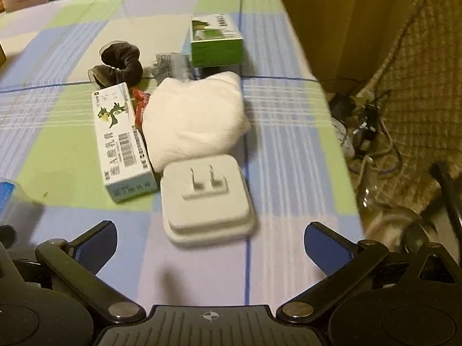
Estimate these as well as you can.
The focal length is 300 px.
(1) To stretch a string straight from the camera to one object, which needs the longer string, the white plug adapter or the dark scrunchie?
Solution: the dark scrunchie
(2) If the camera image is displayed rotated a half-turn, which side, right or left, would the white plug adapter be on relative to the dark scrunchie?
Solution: left
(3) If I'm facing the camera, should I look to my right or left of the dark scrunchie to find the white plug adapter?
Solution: left
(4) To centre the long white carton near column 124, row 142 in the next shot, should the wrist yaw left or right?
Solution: left
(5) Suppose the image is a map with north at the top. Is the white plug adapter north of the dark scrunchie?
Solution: no
